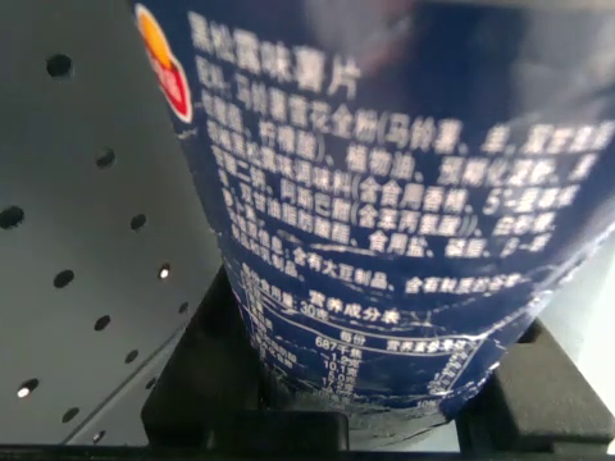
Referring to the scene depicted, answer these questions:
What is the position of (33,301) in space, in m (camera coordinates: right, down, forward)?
(-0.069, 0.018, 0.107)

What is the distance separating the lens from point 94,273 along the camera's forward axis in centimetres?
11.9

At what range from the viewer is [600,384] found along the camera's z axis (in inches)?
8.24

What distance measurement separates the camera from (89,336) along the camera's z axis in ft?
0.414

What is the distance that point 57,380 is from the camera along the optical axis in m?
0.122

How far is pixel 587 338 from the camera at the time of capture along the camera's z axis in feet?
0.749

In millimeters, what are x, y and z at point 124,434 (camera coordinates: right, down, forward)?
(-71, 79, 162)

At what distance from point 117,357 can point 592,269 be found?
0.906 feet

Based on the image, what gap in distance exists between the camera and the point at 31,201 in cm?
9.8

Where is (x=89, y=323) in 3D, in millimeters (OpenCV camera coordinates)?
(-64, 27, 124)

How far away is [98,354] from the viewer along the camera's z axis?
0.132 m

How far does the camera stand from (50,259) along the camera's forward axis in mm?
106

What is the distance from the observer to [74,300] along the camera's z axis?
11.7cm
